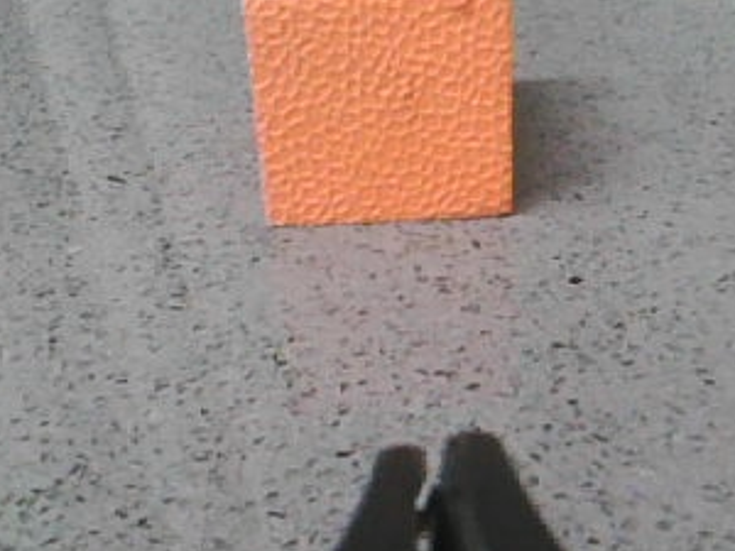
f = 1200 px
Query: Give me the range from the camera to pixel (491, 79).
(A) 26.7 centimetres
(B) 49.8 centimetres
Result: A
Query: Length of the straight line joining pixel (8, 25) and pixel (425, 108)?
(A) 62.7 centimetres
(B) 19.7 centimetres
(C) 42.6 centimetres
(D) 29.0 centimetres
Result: B
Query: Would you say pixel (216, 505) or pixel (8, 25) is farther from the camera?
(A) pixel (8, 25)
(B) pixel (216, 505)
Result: A
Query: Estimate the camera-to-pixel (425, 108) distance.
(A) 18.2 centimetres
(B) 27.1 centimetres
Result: B
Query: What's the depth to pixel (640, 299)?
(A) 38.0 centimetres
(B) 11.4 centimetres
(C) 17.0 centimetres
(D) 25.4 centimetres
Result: D
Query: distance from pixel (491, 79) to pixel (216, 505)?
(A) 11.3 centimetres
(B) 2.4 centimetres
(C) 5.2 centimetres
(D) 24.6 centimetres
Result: A
